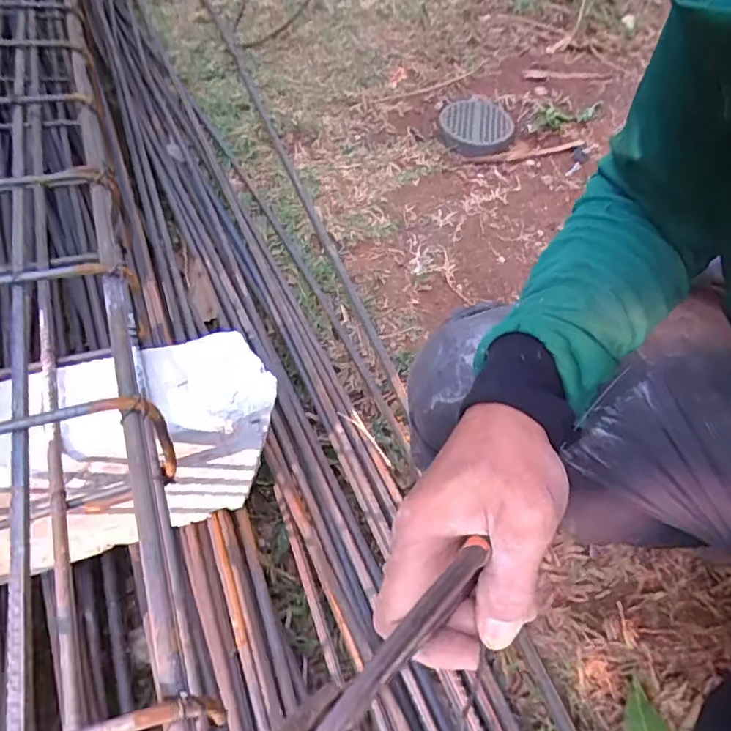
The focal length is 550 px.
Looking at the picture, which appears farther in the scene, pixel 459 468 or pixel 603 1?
pixel 603 1

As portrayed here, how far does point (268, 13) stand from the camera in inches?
57.26

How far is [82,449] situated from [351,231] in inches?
28.08

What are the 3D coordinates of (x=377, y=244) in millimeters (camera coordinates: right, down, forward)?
(23, -227, 1040)

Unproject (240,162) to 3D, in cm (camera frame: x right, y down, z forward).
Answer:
(-26.0, -42.2, 115.5)

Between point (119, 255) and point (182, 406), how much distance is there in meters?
0.218

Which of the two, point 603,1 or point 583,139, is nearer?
point 583,139

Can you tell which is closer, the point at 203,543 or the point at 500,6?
the point at 203,543

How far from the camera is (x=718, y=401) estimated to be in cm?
36.3

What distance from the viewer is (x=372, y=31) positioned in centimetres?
150.9

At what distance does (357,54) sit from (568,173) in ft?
2.051

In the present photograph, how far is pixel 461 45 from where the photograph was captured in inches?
58.16

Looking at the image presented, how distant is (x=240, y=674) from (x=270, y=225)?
0.751 metres

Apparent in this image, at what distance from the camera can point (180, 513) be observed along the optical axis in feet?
1.977

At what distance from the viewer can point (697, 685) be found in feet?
1.890

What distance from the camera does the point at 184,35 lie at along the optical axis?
1400mm

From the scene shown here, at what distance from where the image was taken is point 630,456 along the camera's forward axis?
14.25 inches

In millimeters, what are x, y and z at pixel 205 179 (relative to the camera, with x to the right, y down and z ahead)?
(-311, -361, 1078)

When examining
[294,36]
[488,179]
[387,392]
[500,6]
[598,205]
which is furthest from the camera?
[500,6]

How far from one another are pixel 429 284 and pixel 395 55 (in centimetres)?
78.4

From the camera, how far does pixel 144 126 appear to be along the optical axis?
118.4 cm

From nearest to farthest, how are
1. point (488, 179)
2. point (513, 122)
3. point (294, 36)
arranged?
point (488, 179) < point (513, 122) < point (294, 36)

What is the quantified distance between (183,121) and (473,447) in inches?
47.94
